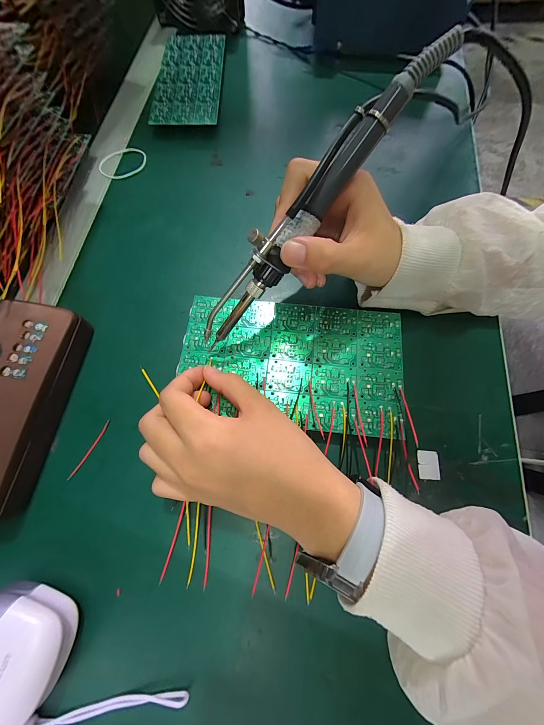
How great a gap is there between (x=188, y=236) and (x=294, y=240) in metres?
0.160

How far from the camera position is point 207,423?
0.148m

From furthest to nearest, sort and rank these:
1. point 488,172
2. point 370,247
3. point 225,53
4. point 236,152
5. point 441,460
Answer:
point 488,172, point 225,53, point 236,152, point 441,460, point 370,247

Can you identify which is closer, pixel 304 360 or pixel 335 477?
pixel 335 477

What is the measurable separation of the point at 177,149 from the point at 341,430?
348mm

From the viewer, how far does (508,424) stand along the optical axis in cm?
21.2

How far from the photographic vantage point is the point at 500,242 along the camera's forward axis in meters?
0.199

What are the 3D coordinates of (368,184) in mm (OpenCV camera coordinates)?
(58, -107, 161)

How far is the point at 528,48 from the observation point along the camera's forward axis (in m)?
1.190

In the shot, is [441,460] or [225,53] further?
[225,53]

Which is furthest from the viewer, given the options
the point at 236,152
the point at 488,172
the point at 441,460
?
the point at 488,172

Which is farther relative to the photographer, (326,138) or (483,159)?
(483,159)

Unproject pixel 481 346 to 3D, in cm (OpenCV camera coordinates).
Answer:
(18.3, -1.4, 23.6)

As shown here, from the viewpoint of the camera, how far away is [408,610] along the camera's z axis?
128 millimetres

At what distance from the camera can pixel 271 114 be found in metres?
0.343

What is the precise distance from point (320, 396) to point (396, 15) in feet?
1.545

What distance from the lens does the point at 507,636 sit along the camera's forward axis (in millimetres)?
116

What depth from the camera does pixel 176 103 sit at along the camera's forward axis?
0.314 m

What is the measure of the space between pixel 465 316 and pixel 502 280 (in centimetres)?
3.8

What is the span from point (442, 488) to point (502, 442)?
61 millimetres

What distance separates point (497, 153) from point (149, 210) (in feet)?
5.642

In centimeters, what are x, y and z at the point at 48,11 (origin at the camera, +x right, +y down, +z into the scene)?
(-21.5, -33.9, 26.0)

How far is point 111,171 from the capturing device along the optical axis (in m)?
0.297
